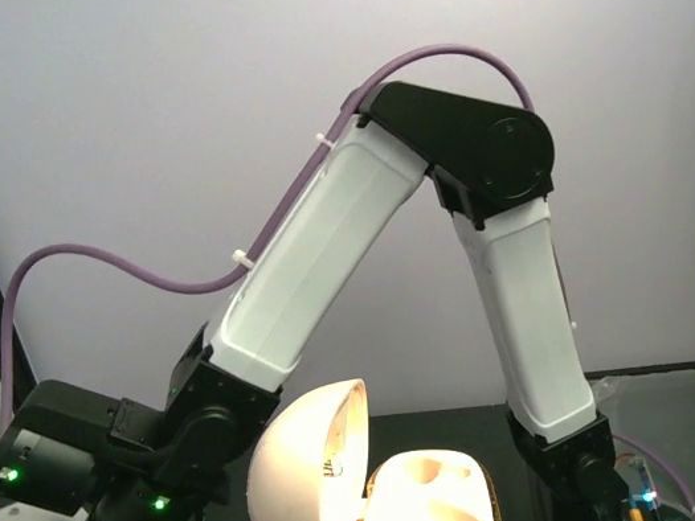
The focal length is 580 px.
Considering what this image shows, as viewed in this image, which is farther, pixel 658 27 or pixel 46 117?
pixel 46 117

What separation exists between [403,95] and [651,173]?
1.593ft

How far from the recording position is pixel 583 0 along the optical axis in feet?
2.068

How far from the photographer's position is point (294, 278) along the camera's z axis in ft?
1.190

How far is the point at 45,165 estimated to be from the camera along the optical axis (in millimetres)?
802

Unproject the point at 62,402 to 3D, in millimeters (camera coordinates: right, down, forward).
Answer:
(-170, 86, 372)

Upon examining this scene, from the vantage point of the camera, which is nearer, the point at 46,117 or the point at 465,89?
the point at 465,89

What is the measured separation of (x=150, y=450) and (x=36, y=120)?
57.3 centimetres

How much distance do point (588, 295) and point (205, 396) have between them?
55.1cm

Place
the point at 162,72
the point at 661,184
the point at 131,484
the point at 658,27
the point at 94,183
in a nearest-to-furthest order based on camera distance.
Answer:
the point at 131,484
the point at 658,27
the point at 661,184
the point at 162,72
the point at 94,183

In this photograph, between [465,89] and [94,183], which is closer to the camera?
[465,89]

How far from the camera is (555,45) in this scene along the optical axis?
65.0 cm

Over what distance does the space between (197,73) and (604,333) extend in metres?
0.620

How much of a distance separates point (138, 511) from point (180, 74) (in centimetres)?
52.9

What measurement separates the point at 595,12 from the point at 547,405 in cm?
46.9

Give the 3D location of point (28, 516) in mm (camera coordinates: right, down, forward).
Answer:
(-210, 171, 411)

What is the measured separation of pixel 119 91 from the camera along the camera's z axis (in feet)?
2.475

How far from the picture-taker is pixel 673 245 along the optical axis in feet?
2.275

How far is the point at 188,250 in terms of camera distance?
2.637 feet

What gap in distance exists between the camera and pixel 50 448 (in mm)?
363

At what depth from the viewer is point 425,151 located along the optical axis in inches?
13.43

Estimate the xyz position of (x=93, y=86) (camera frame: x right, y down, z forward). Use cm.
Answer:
(-30.8, -21.4, 75.9)

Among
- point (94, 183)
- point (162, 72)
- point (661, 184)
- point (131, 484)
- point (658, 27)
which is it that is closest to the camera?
point (131, 484)
